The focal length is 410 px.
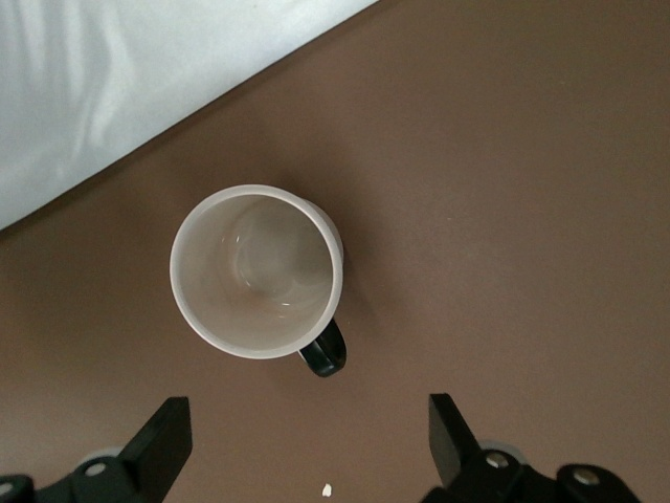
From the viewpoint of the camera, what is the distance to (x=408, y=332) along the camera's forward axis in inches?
11.85

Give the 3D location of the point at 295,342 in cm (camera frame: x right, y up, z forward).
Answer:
(-2.3, -4.8, 22.0)

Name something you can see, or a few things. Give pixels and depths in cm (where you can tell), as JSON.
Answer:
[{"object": "mug", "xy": [257, 270], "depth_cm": 30.3}, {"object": "tiny white crumb", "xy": [327, 488]}, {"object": "cloth", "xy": [106, 94], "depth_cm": 29.6}]

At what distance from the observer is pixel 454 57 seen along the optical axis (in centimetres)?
27.7

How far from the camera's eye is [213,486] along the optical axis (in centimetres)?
32.7

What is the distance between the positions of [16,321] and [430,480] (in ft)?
1.157

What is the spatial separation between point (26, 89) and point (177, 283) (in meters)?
0.214

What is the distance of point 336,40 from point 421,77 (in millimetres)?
64

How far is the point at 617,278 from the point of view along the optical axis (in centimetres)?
28.6

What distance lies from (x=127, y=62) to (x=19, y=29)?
8.4cm

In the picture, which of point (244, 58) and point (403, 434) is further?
point (403, 434)

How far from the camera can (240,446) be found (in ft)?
1.054

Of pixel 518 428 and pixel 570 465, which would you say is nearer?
pixel 570 465

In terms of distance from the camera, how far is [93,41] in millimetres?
292

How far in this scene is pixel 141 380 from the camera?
32.1 cm

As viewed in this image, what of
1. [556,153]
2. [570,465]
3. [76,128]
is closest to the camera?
[570,465]

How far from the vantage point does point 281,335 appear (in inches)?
9.46

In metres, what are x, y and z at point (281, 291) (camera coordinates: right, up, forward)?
(-0.042, -0.029, 0.303)
